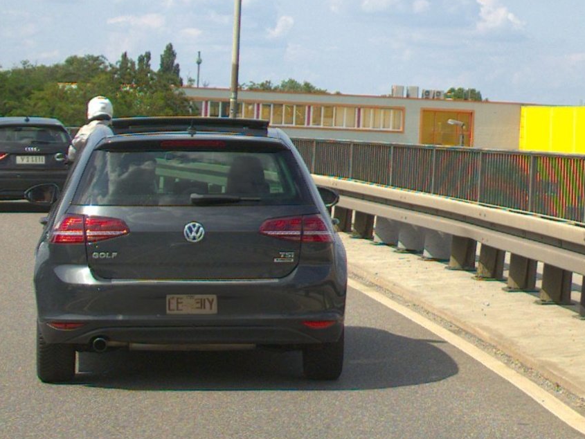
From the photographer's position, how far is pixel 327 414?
12088mm

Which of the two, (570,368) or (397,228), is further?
(397,228)

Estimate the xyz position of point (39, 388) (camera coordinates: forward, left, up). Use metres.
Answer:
(13.14, 1.38, -0.92)

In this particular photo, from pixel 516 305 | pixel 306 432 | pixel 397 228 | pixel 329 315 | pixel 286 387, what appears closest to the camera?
pixel 306 432

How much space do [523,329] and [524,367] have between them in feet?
5.53

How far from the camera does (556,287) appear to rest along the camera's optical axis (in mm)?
19112

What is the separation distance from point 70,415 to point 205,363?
2.88 feet

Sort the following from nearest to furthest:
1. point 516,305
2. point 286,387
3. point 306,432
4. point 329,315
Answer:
point 306,432
point 329,315
point 286,387
point 516,305

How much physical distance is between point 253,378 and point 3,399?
1.59 metres

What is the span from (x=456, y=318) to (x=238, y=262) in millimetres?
5483

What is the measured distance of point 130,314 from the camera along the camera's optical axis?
12.2 metres

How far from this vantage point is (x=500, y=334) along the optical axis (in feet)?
52.0

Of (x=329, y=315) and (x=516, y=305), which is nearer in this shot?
(x=329, y=315)

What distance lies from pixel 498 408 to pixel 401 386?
1.08m

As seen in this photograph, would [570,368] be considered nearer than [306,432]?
No

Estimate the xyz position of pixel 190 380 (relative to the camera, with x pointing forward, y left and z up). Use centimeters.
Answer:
(1345, 57, -90)

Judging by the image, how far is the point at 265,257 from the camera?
12258 mm

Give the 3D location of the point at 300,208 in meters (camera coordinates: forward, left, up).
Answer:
(12.35, -0.04, 0.06)

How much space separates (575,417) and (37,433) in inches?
104

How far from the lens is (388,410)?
1203 cm

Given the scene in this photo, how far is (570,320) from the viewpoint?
16.2 m

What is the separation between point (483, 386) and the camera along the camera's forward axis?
1313cm

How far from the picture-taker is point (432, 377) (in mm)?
13597
